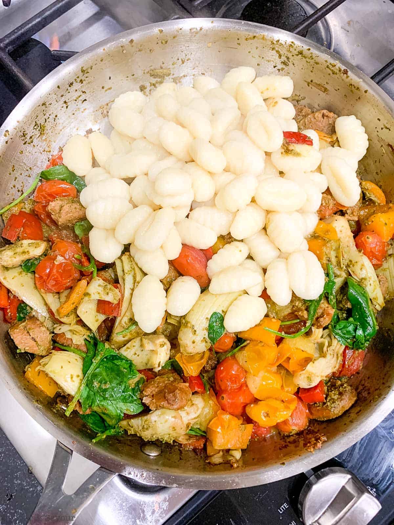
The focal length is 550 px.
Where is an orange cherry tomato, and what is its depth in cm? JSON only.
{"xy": [193, 264], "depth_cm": 31.9}
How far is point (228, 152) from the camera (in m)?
0.320
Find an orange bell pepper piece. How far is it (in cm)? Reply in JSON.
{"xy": [228, 431], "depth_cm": 30.7}
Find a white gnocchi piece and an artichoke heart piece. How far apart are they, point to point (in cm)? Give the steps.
White gnocchi piece: pixel (148, 302), depth ≈ 30.2 cm
Artichoke heart piece: pixel (201, 321), depth ≈ 30.9 cm
Gap across the image ≈ 3.1 cm
Depth gap = 30.9 − 30.2 = 0.7 cm
Total distance = √(gap across the image² + depth gap²) = √(3.1² + 0.7²) = 3.2 cm
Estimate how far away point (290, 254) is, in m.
0.317
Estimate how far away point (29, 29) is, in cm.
37.0
